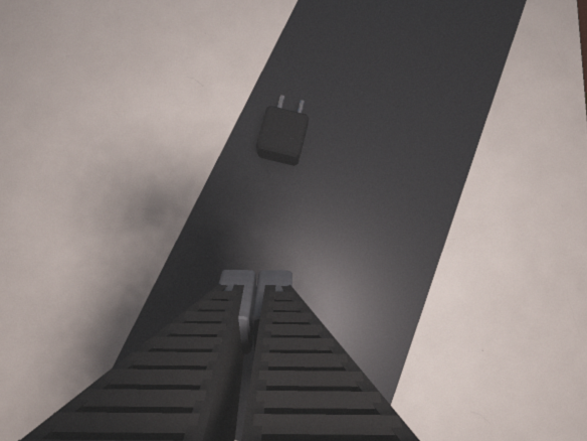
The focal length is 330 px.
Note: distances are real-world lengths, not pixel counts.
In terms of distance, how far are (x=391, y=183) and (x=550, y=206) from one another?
0.156m

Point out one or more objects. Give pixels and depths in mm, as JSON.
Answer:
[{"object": "charger", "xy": [282, 134], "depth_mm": 289}]

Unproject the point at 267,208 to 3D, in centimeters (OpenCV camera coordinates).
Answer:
(-2.4, -1.1, 30.1)

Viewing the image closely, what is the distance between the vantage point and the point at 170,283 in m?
0.283

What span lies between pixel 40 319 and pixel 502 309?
0.400 metres

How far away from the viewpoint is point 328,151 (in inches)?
12.44

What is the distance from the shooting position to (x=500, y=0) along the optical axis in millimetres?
362

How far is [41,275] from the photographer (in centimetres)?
28.0

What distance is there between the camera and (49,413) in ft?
0.848

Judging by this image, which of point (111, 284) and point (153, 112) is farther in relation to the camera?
point (153, 112)

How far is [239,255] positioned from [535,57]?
36.9 centimetres

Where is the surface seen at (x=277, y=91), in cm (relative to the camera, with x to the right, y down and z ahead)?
(-1.5, -12.7, 32.6)

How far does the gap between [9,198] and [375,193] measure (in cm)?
33.0

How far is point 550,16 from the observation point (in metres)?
0.362

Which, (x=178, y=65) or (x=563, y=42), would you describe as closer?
(x=178, y=65)

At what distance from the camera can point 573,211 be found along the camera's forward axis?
317 mm

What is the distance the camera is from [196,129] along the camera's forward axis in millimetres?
314

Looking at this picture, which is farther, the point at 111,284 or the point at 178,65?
the point at 178,65
